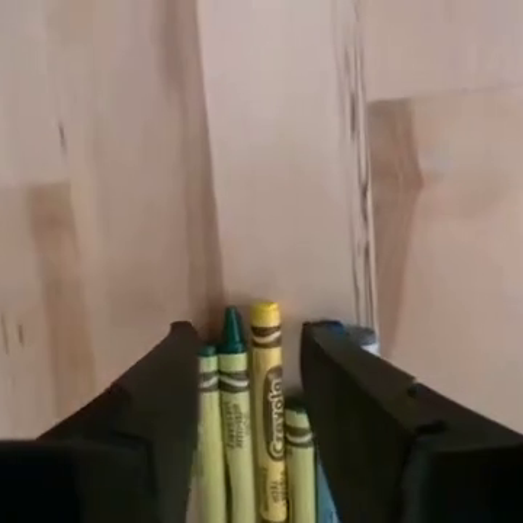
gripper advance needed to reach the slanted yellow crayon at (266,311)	0.022 m
